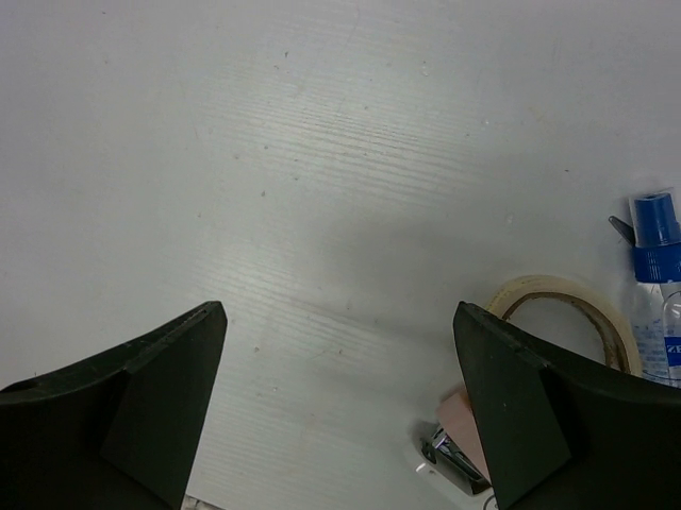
Query: If the photo is rotated 90 degrees clockwise, which ends up farther left: the blue-capped bottle seen at <654, 276> or the small stapler seen at <454, 449>?
Result: the small stapler
Query: Sweeping your eyes across this photo in one direction, from which side, left or right, should you start so that the blue-capped bottle seen at <654, 276> is seen before the small stapler seen at <454, 449>?
Result: right
Query: After a horizontal flip of this photo, the gripper would be on which side of the tape roll seen at <553, 308>: right or left?
Result: right
Query: The tape roll seen at <553, 308> would end up on which side, left or right, if the picture were turned through 360°?
Result: right
Query: If a robot told to pick up whichever of the small stapler seen at <454, 449> or the blue-capped bottle seen at <654, 276> is on the left grabbed the wrong one, which did it grab?
Result: the blue-capped bottle
